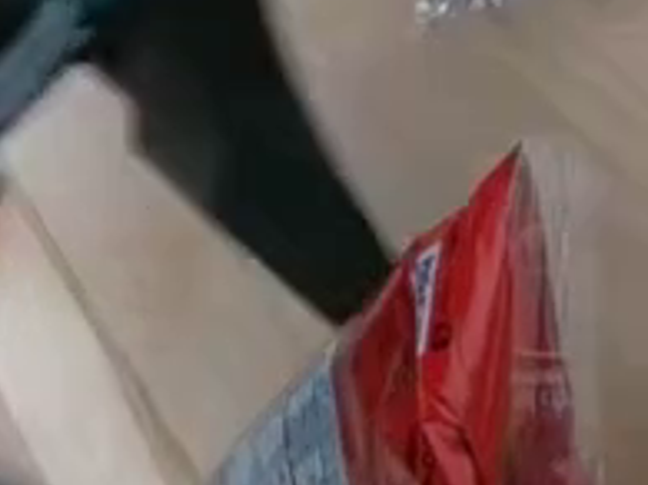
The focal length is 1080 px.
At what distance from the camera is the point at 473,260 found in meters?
0.122

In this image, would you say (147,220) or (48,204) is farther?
(48,204)

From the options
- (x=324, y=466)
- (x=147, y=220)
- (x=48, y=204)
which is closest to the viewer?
(x=324, y=466)

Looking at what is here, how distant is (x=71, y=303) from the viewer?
11.56 inches

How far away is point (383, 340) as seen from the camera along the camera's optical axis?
0.432 feet

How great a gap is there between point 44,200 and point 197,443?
9.3 centimetres

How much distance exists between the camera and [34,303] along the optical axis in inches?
11.98

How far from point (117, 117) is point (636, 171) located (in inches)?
5.83

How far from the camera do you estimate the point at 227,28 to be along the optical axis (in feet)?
0.514

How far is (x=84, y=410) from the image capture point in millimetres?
284

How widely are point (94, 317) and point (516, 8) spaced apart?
0.454ft

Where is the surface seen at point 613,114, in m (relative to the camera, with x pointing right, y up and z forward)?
(0.051, 0.022, 0.194)

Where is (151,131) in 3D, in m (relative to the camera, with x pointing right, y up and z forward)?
(-0.027, 0.017, 0.171)

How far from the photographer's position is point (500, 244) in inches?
4.82

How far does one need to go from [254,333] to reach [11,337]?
97mm

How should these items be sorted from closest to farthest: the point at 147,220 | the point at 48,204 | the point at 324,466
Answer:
1. the point at 324,466
2. the point at 147,220
3. the point at 48,204

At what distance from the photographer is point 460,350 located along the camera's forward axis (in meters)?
0.119

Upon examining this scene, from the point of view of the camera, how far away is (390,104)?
0.228 meters

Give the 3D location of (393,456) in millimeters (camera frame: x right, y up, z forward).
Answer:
(8, -25, 125)

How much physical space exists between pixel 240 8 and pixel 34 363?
0.567 ft

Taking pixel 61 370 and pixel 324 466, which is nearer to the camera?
pixel 324 466

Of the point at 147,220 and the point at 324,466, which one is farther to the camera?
the point at 147,220

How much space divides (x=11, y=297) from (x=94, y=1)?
17.8 centimetres
